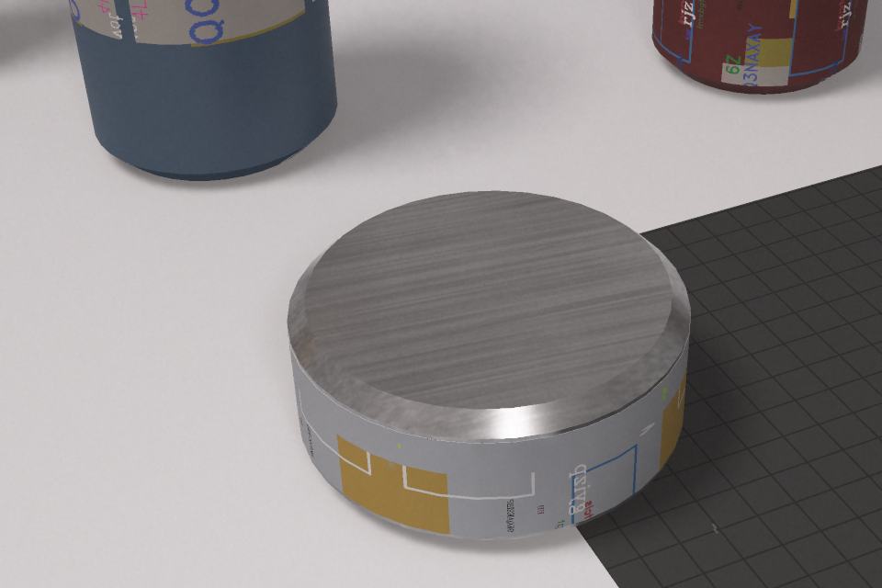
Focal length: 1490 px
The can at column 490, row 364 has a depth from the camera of 12 inches.
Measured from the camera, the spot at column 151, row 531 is 12 inches away.
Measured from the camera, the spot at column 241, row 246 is 15 inches away.
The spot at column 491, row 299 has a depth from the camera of 12 inches.
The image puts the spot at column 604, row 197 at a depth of 16 inches.
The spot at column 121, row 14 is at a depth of 15 inches.
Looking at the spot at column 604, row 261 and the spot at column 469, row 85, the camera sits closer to the spot at column 604, row 261.
